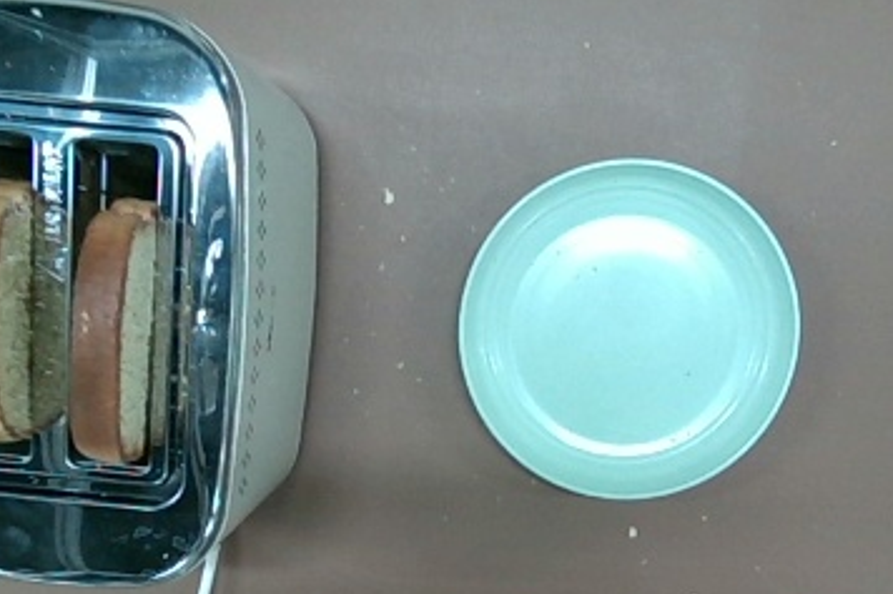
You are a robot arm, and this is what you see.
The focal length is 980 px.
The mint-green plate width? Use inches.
8 inches
